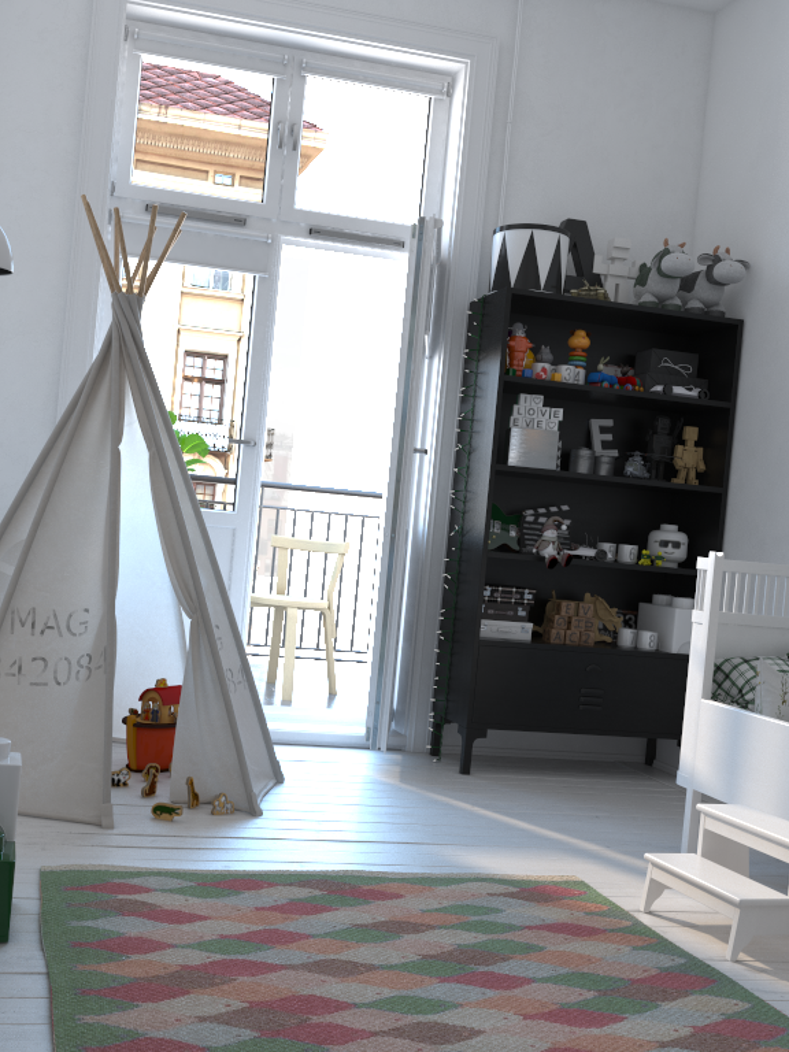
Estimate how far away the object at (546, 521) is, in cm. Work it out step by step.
Edge pixels: (519, 529), (568, 529)
True size ≈ 18.4 cm
Apparent size = 568 − 519 = 49 px
Focal length ≈ 1210 px
Depth = focal length × true size ÷ apparent size = 1210 × 18.4 ÷ 49 = 454.4 cm
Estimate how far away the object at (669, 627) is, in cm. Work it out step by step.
Edge pixels: (664, 595), (664, 652)
True size ≈ 20.8 cm
Apparent size = 652 − 595 = 57 px
Depth = focal length × true size ÷ apparent size = 1210 × 20.8 ÷ 57 = 441.5 cm
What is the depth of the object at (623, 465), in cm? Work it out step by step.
Edge pixels: (592, 462), (674, 469)
True size ≈ 29.8 cm
Apparent size = √((674 − 592)² + (469 − 462)²) = 82 px
Depth = focal length × true size ÷ apparent size = 1210 × 29.8 ÷ 82 = 439.7 cm
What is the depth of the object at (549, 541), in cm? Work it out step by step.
Edge pixels: (550, 516), (550, 567)
True size ≈ 17.6 cm
Apparent size = 567 − 516 = 51 px
Depth = focal length × true size ÷ apparent size = 1210 × 17.6 ÷ 51 = 417.6 cm
